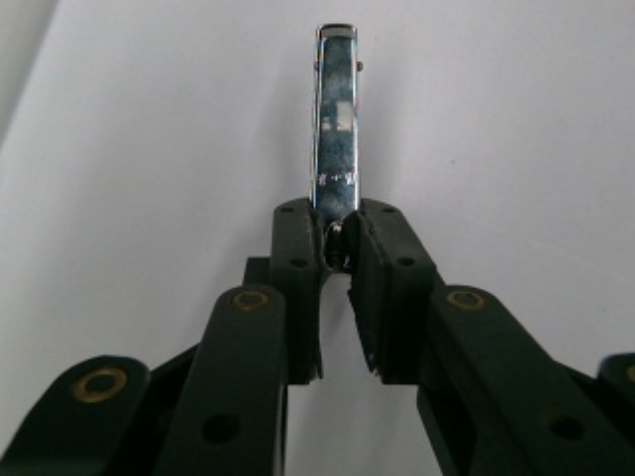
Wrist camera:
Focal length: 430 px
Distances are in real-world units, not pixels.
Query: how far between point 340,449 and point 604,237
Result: 0.099 metres.
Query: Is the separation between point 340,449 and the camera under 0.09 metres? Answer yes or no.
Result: No.
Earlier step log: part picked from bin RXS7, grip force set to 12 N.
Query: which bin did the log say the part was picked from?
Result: Bin RXS7
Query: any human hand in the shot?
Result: No, no hand visible
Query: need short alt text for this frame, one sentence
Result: Black gripper fingers pinch one end of a slim, shiny metal object over a plain white surface.
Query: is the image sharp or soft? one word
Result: Soft
